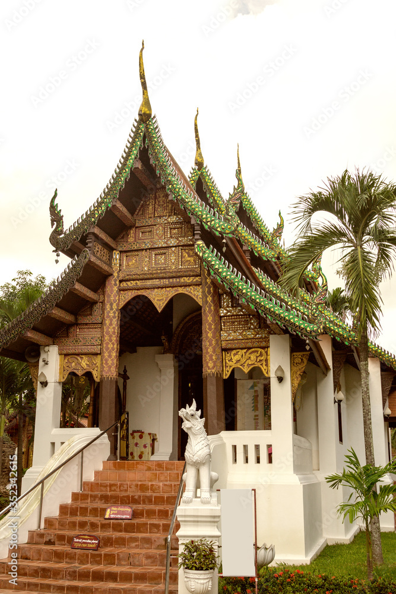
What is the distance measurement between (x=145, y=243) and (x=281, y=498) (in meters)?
4.91

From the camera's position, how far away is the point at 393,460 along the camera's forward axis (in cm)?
721

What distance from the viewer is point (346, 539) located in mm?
10398

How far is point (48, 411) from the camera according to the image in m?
10.0

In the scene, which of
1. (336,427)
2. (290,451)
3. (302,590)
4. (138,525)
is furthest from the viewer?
(336,427)

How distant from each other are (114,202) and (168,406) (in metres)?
4.46

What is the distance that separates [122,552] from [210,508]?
1439 mm

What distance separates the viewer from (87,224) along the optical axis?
32.3 feet

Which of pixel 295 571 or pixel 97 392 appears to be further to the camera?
pixel 97 392

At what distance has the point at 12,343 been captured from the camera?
33.0ft

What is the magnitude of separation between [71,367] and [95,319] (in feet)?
3.17

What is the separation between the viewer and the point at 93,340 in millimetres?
10188

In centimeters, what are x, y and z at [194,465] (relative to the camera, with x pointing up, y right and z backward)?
(-200, -4, -676)

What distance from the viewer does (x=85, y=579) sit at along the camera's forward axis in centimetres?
658

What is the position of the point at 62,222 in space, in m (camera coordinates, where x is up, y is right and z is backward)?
(1.32, -2.42, -10.12)

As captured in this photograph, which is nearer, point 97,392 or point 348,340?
point 348,340

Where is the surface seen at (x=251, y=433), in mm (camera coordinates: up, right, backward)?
(-2177, 850, -9055)

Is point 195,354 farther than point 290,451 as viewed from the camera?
Yes

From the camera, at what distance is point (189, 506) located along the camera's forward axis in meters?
6.34

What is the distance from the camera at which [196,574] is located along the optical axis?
5836mm

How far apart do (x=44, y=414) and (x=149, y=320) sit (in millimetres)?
3191

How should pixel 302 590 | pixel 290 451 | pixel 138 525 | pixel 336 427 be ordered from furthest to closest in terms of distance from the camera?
pixel 336 427 → pixel 290 451 → pixel 138 525 → pixel 302 590

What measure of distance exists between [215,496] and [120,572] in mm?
1365
